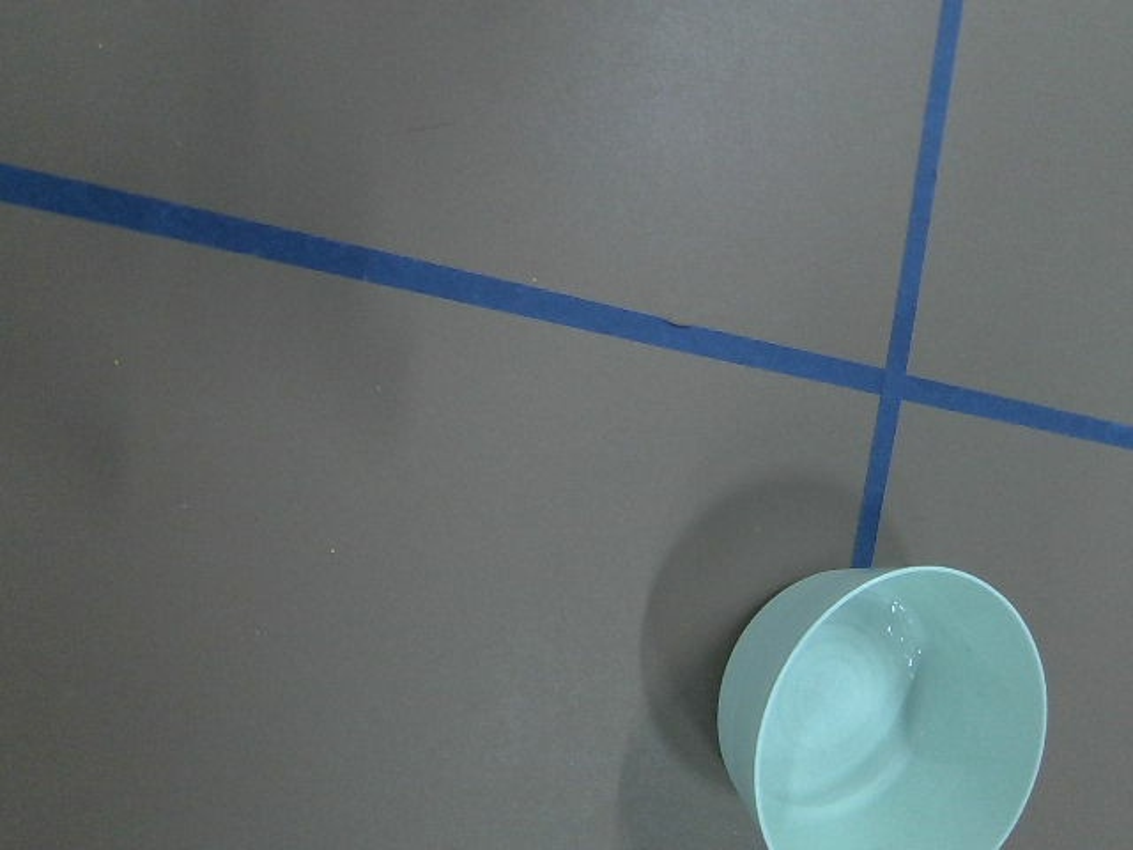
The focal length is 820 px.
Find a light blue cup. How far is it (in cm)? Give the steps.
Pixel: (882, 718)
Endpoints: (719, 708), (1045, 708)
Size in the image = 1045 − 719 = 326 px
Physical size ≈ 11.7 cm
Depth = focal length × physical size ÷ size in the image = 820 × 11.7 ÷ 326 = 29.4 cm
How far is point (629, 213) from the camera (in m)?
0.27
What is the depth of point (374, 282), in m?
0.25
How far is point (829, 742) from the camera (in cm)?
31.0
